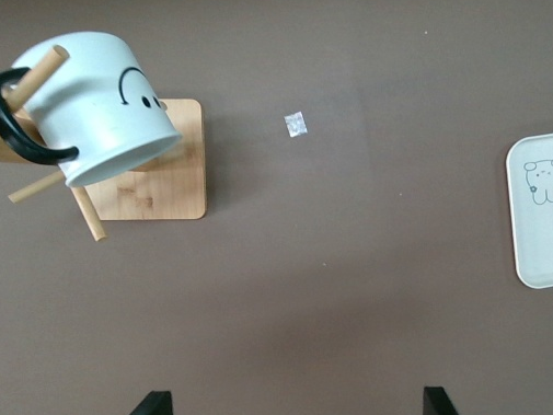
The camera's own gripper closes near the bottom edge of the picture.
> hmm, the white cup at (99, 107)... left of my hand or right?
Left.
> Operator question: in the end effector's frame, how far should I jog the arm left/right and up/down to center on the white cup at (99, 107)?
Left: 0.146 metres and up: 0.140 metres.
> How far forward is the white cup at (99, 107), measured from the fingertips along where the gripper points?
0.136 metres.
